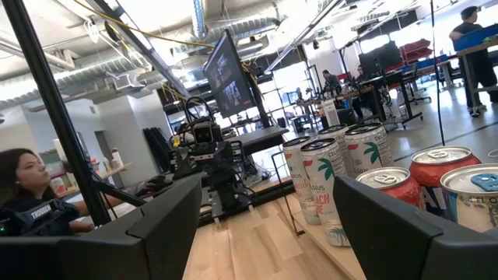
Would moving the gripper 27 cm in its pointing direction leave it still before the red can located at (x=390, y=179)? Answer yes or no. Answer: no
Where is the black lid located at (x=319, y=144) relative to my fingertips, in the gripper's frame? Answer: right 9.5 cm, then down 8.0 cm, then forward 25.6 cm
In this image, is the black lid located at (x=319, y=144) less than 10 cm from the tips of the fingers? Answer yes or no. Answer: no
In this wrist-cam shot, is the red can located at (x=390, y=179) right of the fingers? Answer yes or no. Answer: yes
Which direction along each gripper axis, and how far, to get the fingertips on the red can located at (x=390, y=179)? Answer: right 13.5 cm, then down 7.1 cm, then forward 13.2 cm
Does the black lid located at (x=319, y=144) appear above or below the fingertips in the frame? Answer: above
